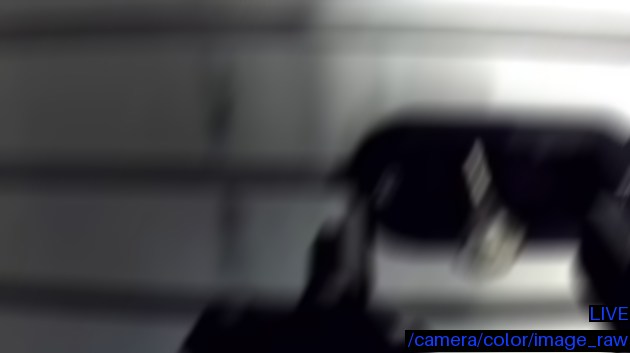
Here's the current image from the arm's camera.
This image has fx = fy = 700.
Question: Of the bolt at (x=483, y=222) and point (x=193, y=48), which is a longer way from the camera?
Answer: Point (x=193, y=48).

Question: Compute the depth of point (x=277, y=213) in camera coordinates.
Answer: 0.238 meters.

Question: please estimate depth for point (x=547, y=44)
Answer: 0.224 meters.

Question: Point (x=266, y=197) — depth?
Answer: 0.236 meters.

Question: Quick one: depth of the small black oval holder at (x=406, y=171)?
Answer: 0.223 meters.

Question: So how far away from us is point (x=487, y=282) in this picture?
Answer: 0.242 meters.

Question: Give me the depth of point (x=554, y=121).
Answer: 0.220 meters.

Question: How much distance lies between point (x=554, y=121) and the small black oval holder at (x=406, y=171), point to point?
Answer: 0.052 meters.

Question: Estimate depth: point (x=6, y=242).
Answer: 0.246 meters.

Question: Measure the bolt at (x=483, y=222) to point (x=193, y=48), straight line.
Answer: 0.108 meters.

